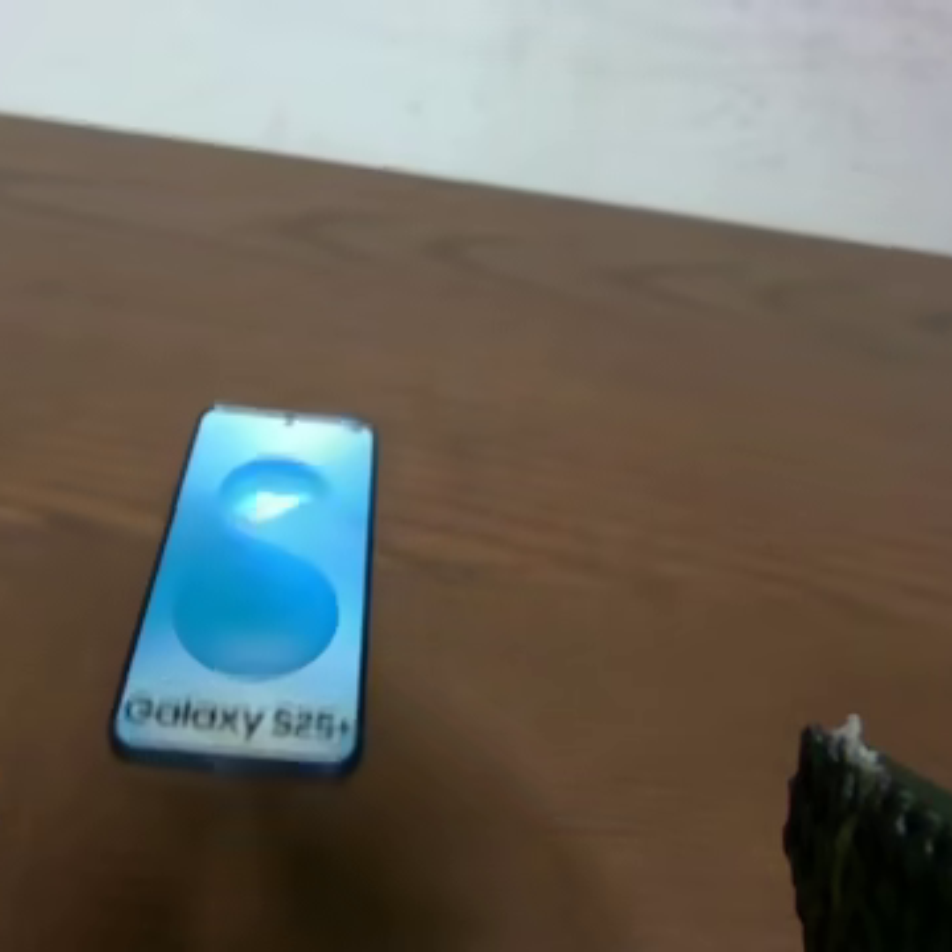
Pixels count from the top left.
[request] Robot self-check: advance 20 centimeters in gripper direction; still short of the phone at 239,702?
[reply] no
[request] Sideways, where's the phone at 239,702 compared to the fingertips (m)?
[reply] left 0.046 meters
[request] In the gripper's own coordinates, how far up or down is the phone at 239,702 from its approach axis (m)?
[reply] down 0.106 meters
